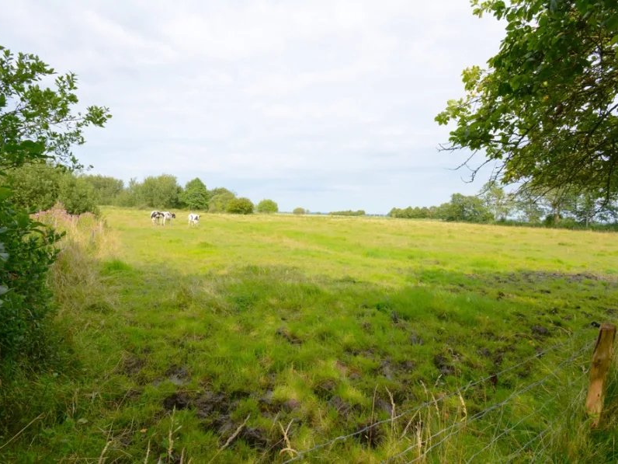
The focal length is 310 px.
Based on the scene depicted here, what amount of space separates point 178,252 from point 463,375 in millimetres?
11195

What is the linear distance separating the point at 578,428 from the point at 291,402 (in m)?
2.68

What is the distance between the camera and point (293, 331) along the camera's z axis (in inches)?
214

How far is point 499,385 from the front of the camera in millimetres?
4179

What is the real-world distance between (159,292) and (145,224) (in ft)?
68.2

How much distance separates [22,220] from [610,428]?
4.99 m

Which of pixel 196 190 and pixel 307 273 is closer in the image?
pixel 307 273

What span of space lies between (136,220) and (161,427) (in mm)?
28767

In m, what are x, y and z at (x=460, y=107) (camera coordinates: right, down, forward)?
(3.00, -2.48, 6.23)

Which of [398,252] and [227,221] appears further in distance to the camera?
[227,221]

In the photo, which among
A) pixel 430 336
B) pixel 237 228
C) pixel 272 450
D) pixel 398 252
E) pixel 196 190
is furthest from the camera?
pixel 196 190

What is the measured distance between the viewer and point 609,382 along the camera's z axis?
10.4 feet

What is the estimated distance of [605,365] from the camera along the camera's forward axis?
2690mm

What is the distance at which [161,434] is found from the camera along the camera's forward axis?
9.70 ft

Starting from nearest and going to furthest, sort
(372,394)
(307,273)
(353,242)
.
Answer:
(372,394) → (307,273) → (353,242)

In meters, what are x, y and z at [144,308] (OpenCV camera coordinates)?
(-3.30, 1.52, 6.03)

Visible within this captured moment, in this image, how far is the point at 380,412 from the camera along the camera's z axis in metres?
3.59

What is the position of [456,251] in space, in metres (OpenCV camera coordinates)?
(8.44, 1.12, 17.89)

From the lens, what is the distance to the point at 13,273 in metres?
3.34

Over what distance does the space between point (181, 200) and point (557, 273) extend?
7055 centimetres

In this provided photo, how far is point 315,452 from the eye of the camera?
289cm

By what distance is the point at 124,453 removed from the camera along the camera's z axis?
2643 mm

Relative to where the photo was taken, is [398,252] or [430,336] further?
[398,252]
